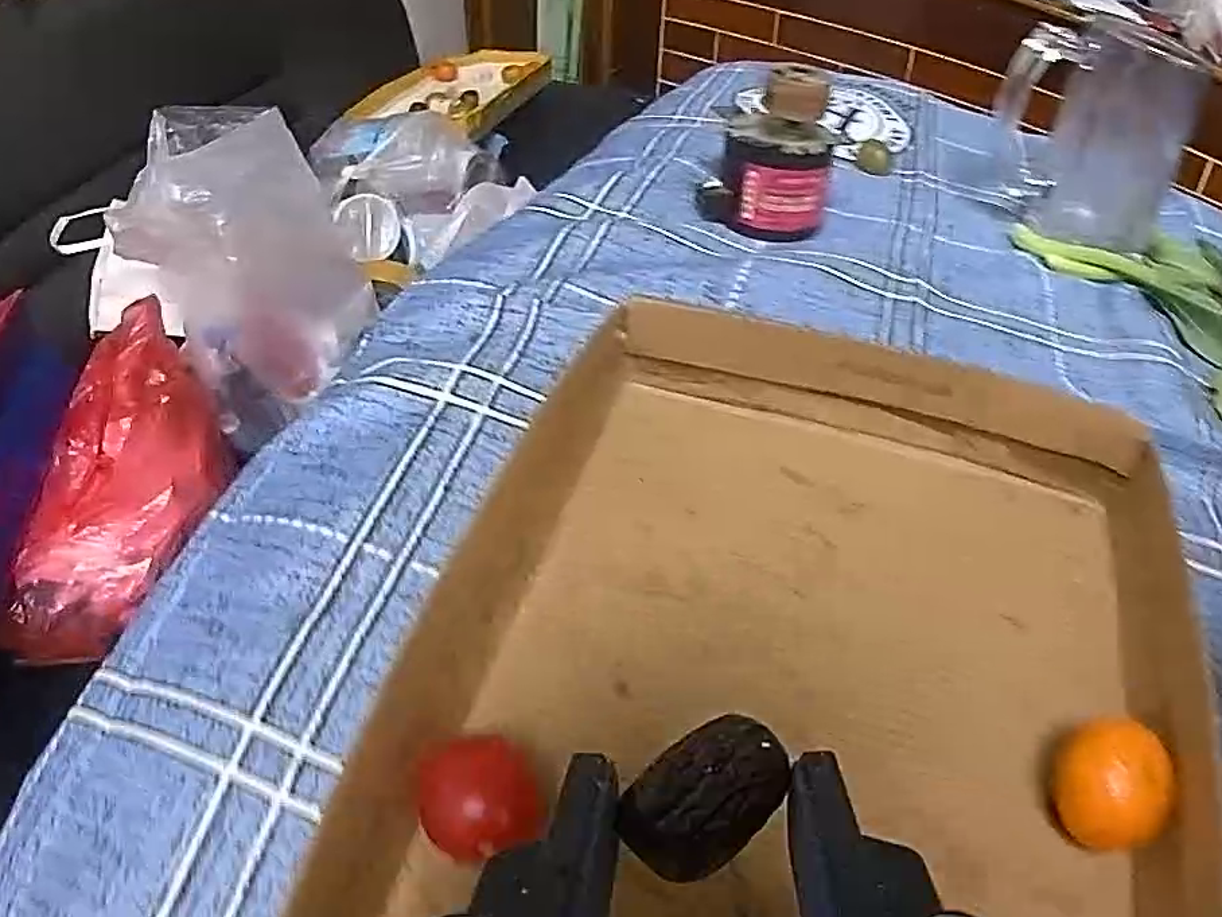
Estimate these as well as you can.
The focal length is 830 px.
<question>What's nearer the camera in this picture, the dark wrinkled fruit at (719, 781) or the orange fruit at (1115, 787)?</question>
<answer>the dark wrinkled fruit</answer>
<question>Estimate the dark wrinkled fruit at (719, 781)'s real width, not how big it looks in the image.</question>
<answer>roughly 1.8 cm</answer>
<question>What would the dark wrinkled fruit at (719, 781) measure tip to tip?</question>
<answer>roughly 2.7 cm</answer>
